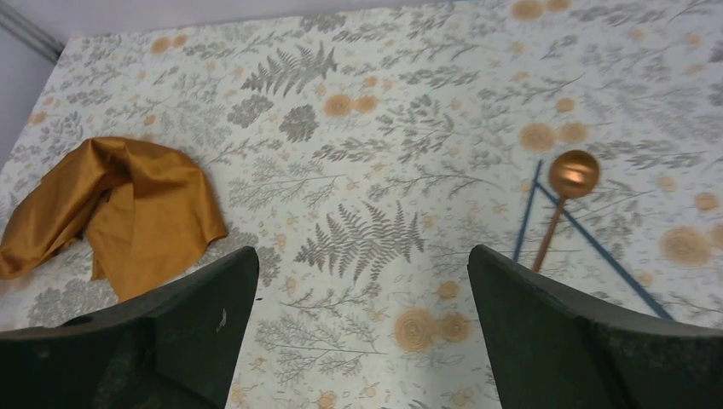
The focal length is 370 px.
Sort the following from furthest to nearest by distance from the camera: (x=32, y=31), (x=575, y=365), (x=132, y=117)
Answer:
1. (x=32, y=31)
2. (x=132, y=117)
3. (x=575, y=365)

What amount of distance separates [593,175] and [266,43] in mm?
509

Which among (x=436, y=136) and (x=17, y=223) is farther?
(x=17, y=223)

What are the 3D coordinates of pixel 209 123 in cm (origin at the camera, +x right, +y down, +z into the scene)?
(-23.7, -12.9, 55.9)

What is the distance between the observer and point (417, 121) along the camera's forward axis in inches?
18.84

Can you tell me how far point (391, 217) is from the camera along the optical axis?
43.9 centimetres

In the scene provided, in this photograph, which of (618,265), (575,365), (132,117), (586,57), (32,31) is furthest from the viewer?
(32,31)

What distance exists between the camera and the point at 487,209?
417 mm

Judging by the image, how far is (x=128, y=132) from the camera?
1.947 feet

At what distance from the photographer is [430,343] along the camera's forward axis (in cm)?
38.1

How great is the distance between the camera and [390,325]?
39.6cm

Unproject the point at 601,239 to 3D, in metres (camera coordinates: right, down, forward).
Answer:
(0.244, 0.031, 0.378)

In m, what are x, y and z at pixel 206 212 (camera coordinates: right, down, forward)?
(-0.207, 0.005, 0.481)

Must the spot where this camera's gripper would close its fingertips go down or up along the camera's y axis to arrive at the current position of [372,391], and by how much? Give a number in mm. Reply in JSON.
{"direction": "down", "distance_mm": 170}

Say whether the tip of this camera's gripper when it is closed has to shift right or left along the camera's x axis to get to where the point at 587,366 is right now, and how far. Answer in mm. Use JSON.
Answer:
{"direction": "right", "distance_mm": 44}

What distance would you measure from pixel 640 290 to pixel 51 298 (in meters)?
0.725

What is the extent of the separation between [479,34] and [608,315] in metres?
0.514

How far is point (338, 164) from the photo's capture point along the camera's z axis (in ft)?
1.580

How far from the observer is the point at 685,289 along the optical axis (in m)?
0.346

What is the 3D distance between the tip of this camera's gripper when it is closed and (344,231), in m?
0.298

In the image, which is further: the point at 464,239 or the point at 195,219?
the point at 195,219

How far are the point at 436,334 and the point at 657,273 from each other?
0.733 feet

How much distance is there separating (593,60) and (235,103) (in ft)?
1.621

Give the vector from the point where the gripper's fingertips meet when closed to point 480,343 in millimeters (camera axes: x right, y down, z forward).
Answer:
(117, 118, 220)

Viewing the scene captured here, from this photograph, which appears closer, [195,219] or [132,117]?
[195,219]

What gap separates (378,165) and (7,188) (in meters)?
0.634

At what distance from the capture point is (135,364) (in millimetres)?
71
